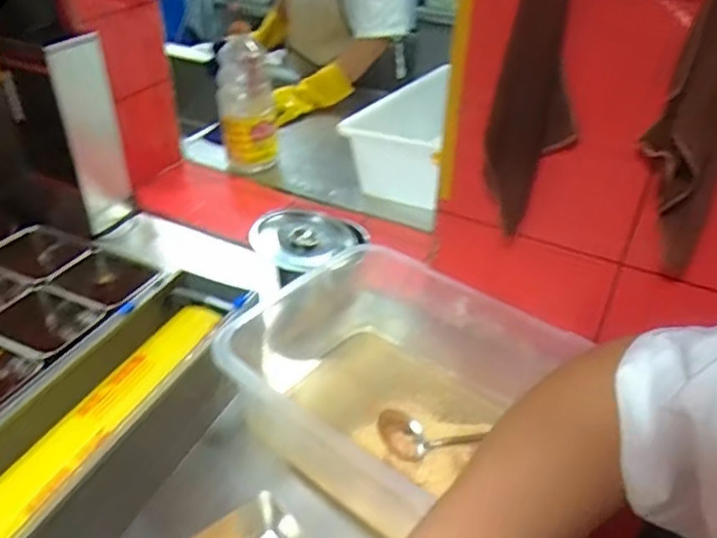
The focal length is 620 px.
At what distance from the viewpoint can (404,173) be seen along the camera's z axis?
119.0cm

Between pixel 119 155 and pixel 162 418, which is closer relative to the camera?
pixel 162 418

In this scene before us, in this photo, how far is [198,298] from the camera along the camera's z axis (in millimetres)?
797

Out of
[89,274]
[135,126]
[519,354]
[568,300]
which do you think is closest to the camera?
[519,354]

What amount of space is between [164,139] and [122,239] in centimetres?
26.0

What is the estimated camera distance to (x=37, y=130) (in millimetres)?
1074

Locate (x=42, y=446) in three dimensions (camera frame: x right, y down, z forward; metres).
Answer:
(-0.314, 0.176, 0.612)

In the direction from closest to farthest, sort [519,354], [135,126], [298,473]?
1. [298,473]
2. [519,354]
3. [135,126]

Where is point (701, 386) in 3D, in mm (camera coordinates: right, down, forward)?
(165, 56, 296)

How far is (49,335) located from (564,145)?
760 mm

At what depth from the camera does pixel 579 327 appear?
918 mm

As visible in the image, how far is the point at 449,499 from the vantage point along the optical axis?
0.32 m

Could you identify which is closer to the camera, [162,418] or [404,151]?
[162,418]

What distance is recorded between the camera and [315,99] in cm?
171.7

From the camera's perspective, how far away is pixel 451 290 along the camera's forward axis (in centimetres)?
79.4

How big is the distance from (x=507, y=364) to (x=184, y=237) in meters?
0.71

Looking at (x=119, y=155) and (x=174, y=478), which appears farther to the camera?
(x=119, y=155)

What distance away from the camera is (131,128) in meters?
1.32

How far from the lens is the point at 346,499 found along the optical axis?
0.65 m

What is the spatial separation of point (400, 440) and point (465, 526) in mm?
421

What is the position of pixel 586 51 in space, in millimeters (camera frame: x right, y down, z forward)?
(205, -195, 553)

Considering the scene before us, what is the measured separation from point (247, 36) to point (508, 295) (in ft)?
2.53

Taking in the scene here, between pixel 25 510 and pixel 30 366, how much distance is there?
0.26 metres
